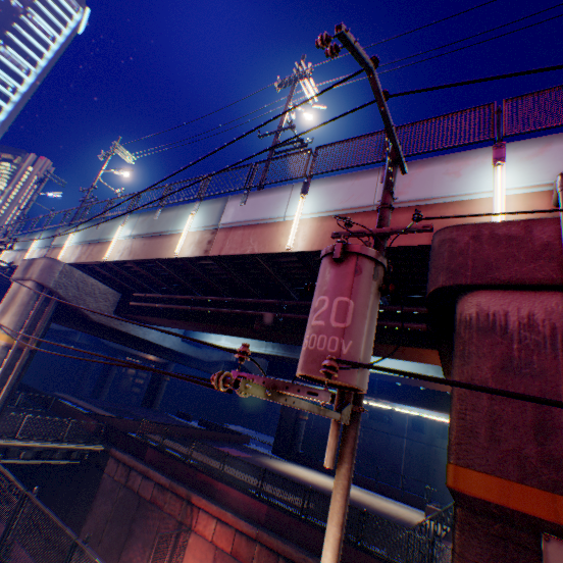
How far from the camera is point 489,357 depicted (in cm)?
524

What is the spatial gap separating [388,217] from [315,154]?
19.8 feet

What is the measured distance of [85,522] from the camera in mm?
19960

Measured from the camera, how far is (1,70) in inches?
1791

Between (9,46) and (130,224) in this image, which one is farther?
(9,46)

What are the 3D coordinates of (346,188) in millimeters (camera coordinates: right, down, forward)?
(1845, -2694, 9316)

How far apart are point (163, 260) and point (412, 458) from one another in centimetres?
4242

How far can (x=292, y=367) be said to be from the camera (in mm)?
30559

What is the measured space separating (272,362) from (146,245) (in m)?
20.9

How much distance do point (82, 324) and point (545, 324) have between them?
21.2 meters

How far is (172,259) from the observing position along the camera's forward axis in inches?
495

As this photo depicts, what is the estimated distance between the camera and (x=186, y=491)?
56.3ft

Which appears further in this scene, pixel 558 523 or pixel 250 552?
pixel 250 552

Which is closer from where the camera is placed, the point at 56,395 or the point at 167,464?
the point at 167,464

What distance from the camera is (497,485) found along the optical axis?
4574mm

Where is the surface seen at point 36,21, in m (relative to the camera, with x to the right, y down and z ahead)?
(-37.81, -40.05, 48.79)

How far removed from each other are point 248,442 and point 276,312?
34.7 m

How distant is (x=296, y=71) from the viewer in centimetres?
1484

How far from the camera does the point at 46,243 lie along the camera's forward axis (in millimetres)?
20186

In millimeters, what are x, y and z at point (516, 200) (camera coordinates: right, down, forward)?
(4868, -1697, 6798)

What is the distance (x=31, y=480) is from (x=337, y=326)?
31.6 metres

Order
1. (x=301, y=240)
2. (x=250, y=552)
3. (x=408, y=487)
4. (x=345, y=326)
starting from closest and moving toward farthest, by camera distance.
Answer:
(x=345, y=326) → (x=301, y=240) → (x=250, y=552) → (x=408, y=487)

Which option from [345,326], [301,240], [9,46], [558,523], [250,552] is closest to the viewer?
[345,326]
